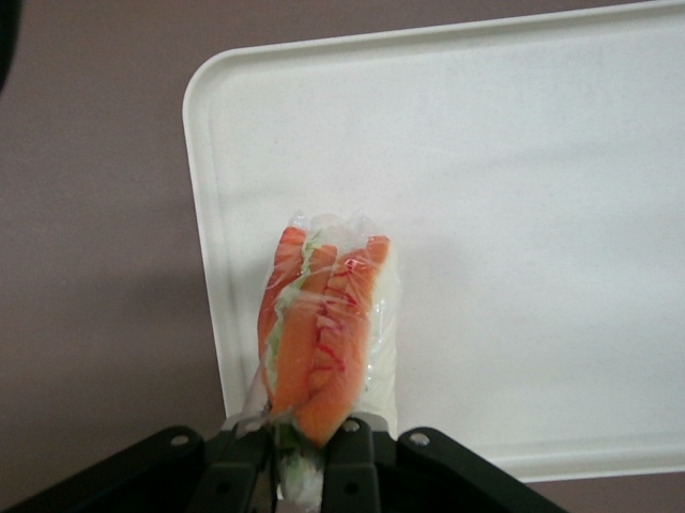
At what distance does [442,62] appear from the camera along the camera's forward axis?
230mm

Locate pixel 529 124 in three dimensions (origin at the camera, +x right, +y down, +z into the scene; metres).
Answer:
(0.104, -0.078, 0.233)

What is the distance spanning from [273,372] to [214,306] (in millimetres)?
135

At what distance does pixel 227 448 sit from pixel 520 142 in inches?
8.50

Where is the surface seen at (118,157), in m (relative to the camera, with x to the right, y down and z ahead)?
(-0.134, -0.062, 0.244)

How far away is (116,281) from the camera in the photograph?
0.835 feet

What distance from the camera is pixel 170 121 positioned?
0.240m

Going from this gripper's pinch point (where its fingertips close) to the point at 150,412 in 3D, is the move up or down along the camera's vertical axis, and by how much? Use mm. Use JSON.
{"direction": "down", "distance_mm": 44}

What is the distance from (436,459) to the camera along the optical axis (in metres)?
0.101

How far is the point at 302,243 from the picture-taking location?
168mm

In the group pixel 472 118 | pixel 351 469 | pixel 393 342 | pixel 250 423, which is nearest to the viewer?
pixel 351 469

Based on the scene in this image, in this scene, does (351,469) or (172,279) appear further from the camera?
(172,279)

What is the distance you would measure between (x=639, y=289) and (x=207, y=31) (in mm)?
292

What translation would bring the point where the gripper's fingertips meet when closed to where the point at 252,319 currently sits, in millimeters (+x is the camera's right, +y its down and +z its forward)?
(-45, -18, 89)

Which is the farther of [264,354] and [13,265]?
[13,265]

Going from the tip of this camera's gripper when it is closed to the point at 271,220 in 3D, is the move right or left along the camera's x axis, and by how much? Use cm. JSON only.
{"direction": "left", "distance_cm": 3.1}

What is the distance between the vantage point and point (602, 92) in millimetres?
230

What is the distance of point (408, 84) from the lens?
23.2 cm

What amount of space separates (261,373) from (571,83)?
0.225 m

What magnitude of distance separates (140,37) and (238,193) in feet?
0.338

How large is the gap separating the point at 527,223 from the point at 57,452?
332mm

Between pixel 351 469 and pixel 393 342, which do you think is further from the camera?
pixel 393 342

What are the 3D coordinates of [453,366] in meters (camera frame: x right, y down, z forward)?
(0.066, 0.064, 0.254)

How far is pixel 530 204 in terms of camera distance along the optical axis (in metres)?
0.239

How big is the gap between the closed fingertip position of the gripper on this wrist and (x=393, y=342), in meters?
0.038

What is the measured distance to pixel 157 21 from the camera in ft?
0.763

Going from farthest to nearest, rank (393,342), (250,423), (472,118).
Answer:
(472,118) → (393,342) → (250,423)
